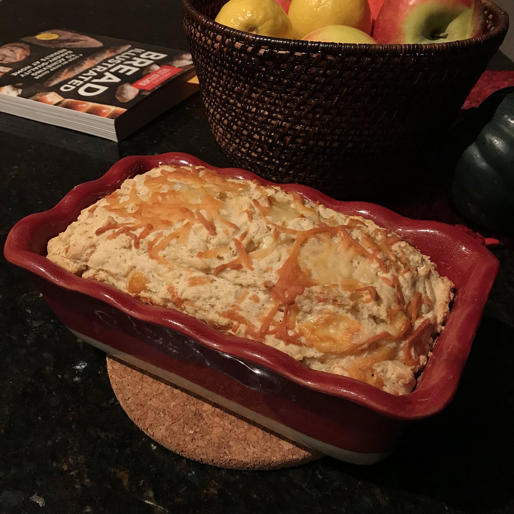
Question: If you measured from the camera, would the spot at (294, 282) or the spot at (16, 340) be closer?
Answer: spot at (294, 282)

Question: Of the spot at (405, 306) and the spot at (393, 155), which one is farther from the camera?
Answer: spot at (393, 155)

Question: Camera distance of the round cork trivet @ (199, 424)? Answer in cm. Digits only.
Answer: 40.5

Question: the depth at the golden brown cheese crust @ (267, 270)? Answer in cm. Digits only.
Answer: 38.9

